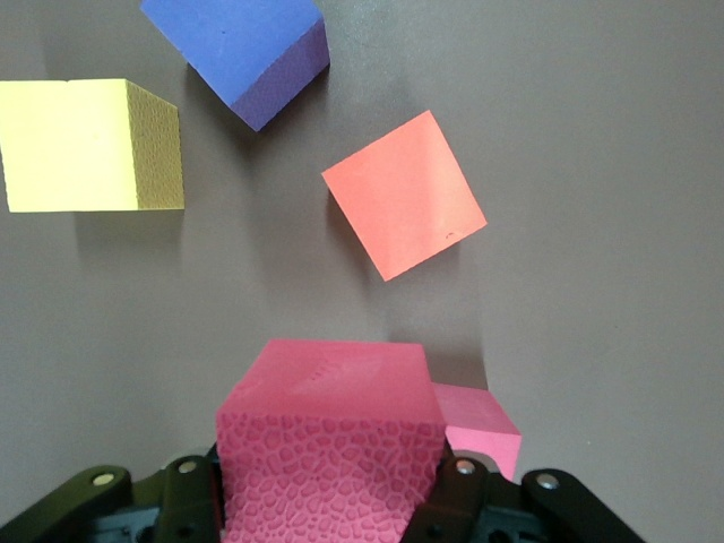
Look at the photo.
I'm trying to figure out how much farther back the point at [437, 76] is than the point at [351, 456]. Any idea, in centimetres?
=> about 14.8 centimeters
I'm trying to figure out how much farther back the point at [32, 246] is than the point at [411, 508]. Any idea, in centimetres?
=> about 15.5 centimeters
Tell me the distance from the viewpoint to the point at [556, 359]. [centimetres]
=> about 29.0 centimeters
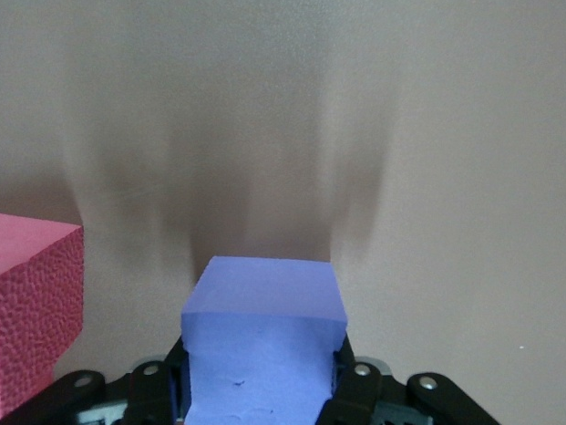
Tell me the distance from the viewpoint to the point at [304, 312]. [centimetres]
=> about 12.4 centimeters
